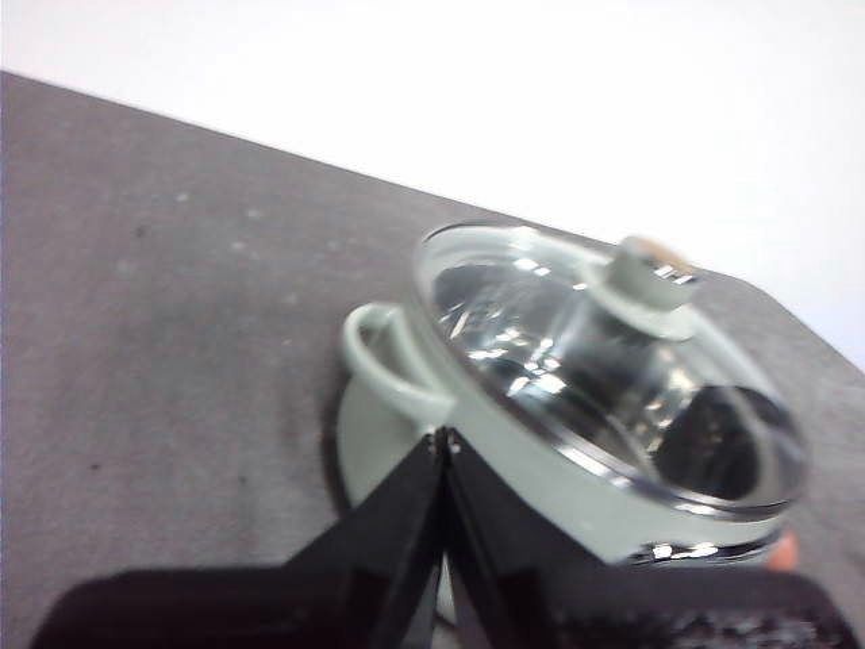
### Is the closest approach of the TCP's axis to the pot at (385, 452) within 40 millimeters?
nope

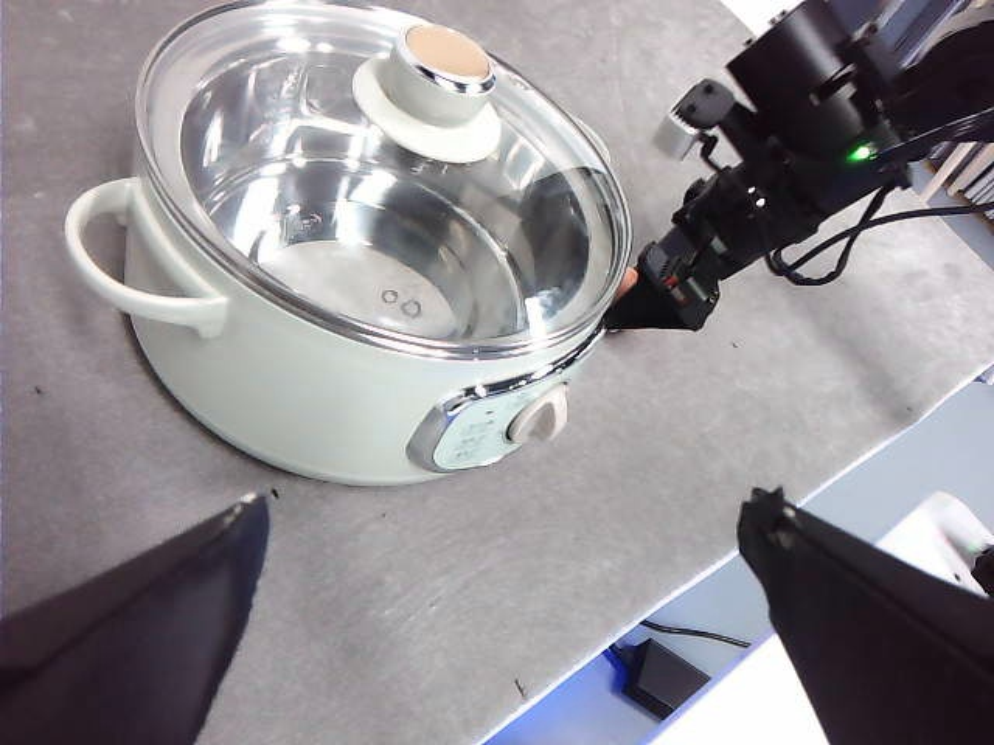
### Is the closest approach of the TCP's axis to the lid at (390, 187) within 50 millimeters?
nope

